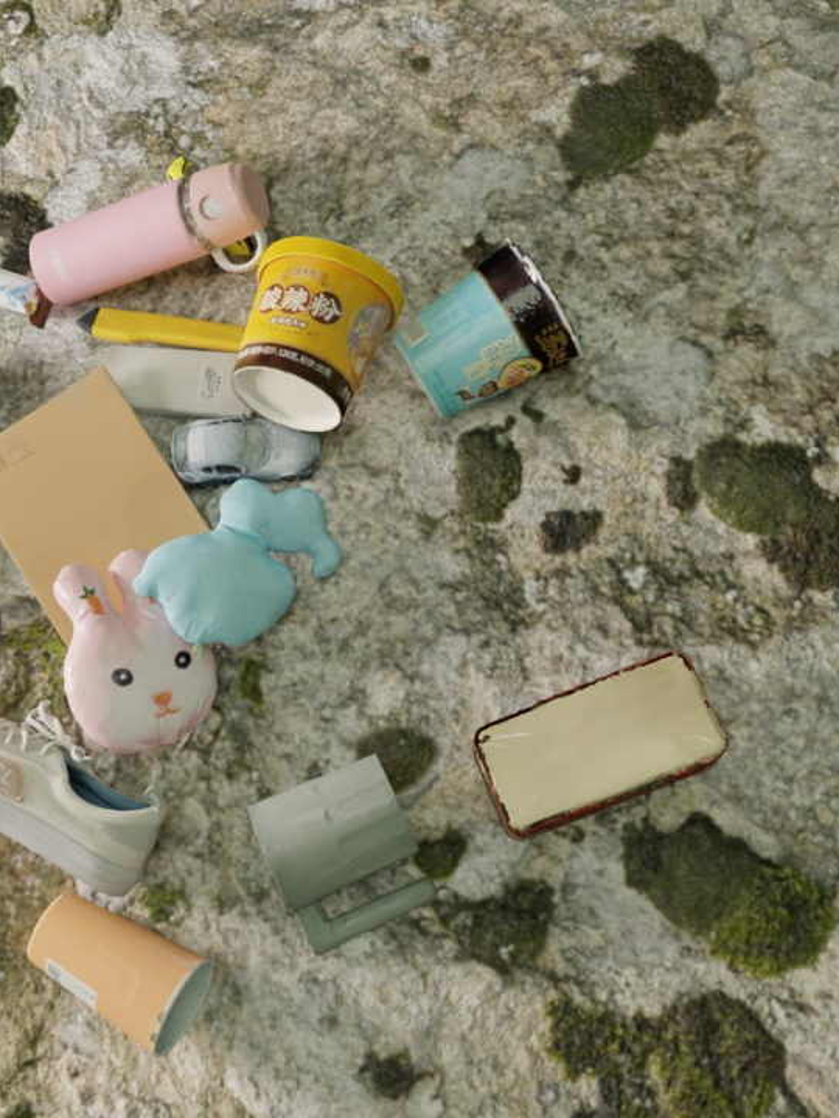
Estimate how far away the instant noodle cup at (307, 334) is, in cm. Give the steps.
Edge pixels: (344, 245), (283, 426)
Actual size ≈ 15.0 cm
Size in the image = sqrt((344 - 283)^2 + (426 - 245)^2) = 191 px
Focal length ≈ 1430 px
Depth = focal length * actual size / size in the image = 1430 * 15.0 / 191 = 112.3 cm
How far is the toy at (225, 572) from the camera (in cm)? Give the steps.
Edge pixels: (169, 625), (320, 496)
Actual size ≈ 15.4 cm
Size in the image = sqrt((320 - 169)^2 + (625 - 496)^2) = 199 px
Depth = focal length * actual size / size in the image = 1430 * 15.4 / 199 = 110.7 cm
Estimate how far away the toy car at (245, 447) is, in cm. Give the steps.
Edge pixels: (169, 454), (321, 445)
Actual size ≈ 12.3 cm
Size in the image = sqrt((321 - 169)^2 + (454 - 445)^2) = 152 px
Depth = focal length * actual size / size in the image = 1430 * 12.3 / 152 = 115.7 cm
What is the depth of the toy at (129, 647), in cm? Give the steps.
Edge pixels: (134, 549), (134, 754)
Actual size ≈ 15.8 cm
Size in the image = 754 - 549 = 205 px
Depth = focal length * actual size / size in the image = 1430 * 15.8 / 205 = 110.2 cm
